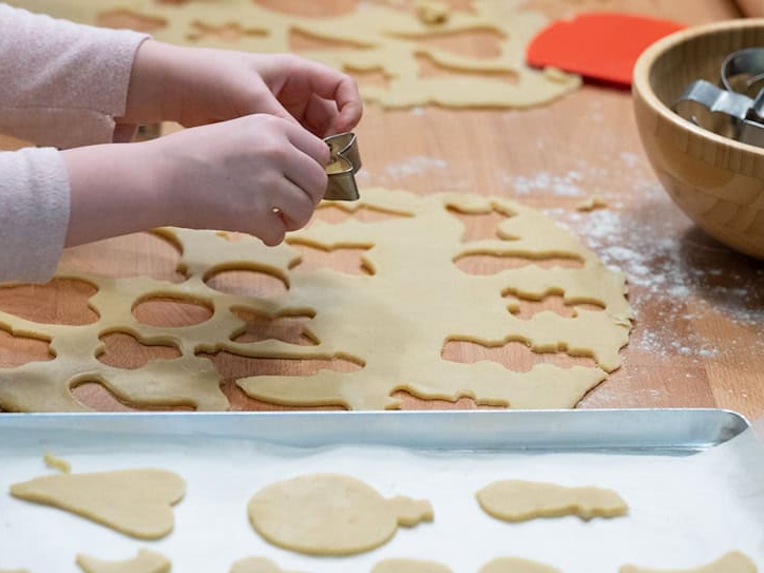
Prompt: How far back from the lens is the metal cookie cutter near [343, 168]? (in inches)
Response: 41.6 in

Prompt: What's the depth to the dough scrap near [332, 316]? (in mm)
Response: 1111 mm

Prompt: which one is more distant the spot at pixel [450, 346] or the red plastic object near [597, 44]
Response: the red plastic object near [597, 44]

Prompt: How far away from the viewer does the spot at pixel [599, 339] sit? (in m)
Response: 1.098 m

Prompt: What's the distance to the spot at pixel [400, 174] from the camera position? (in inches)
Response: 50.0 in

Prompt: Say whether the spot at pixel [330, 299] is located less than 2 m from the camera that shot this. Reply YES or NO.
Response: YES

